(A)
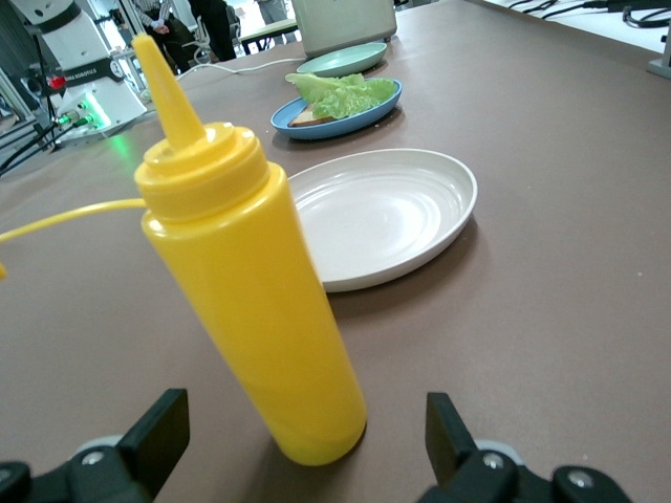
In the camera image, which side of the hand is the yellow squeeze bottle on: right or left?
Left.
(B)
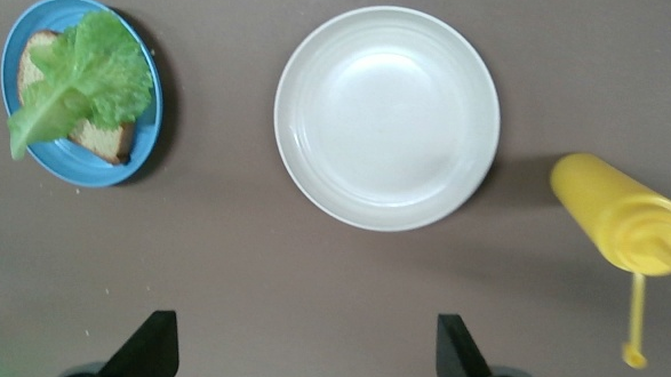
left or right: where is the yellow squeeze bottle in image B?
Right.
